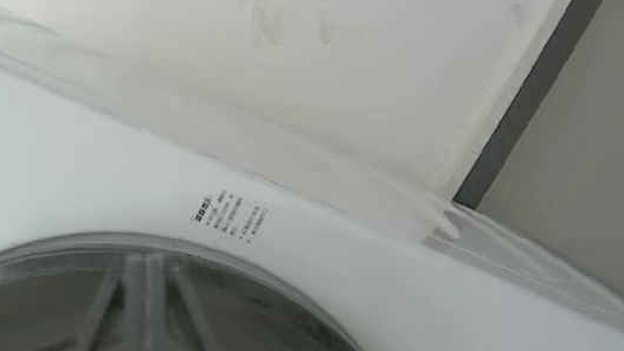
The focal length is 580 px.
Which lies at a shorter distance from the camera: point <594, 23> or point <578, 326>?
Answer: point <578, 326>
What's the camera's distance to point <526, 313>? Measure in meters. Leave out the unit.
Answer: 0.499
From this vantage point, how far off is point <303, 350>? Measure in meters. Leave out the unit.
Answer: 0.427
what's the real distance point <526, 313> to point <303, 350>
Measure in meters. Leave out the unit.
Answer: 0.179
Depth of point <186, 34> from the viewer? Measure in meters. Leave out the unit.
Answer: 0.979
